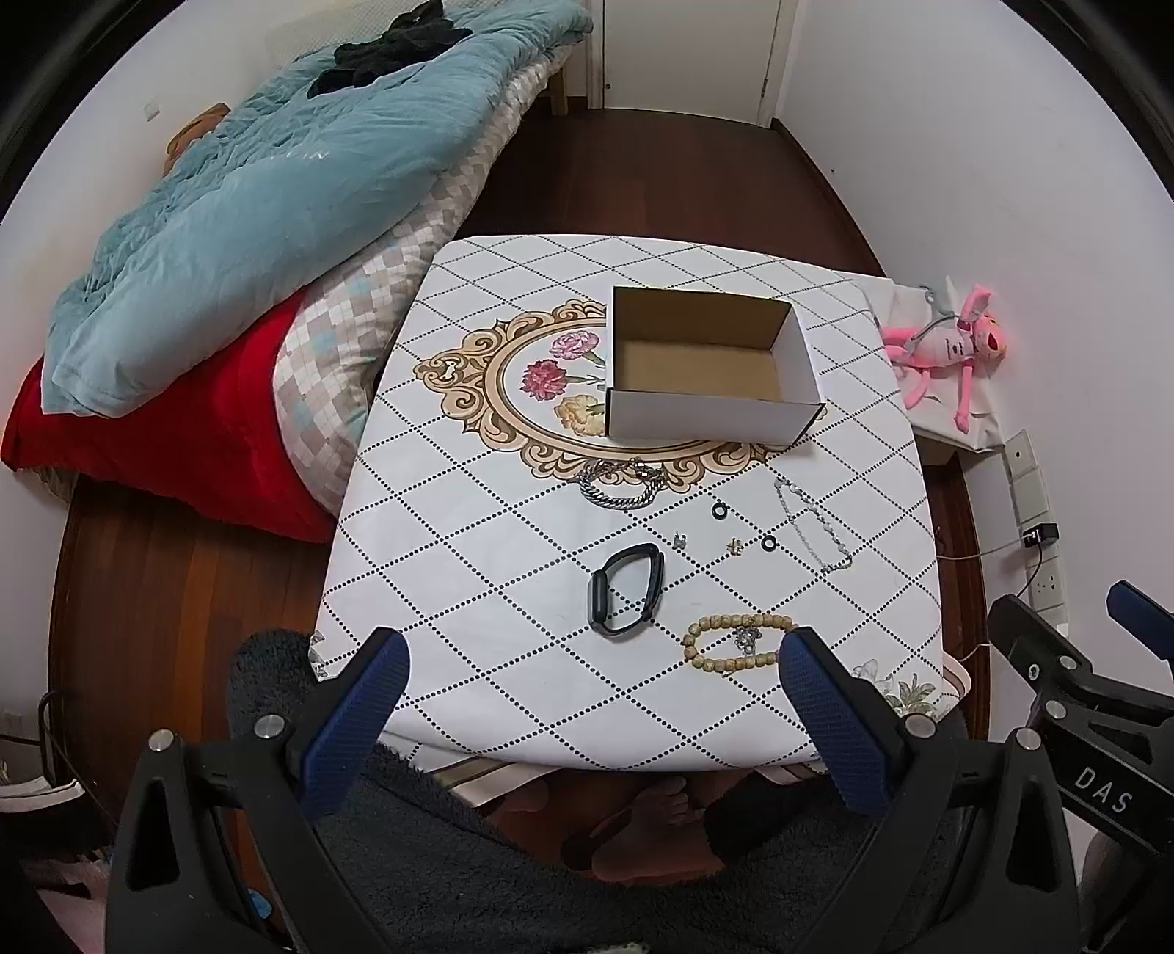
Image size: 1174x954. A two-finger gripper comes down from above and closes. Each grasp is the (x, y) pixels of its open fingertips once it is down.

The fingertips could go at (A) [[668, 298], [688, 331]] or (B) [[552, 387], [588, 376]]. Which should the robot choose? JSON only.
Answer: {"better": "A", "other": "misses"}

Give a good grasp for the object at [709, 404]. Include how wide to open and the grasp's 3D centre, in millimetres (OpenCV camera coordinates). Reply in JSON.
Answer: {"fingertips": [[766, 350], [812, 341]], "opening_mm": 58, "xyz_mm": [187, -144, 377]}

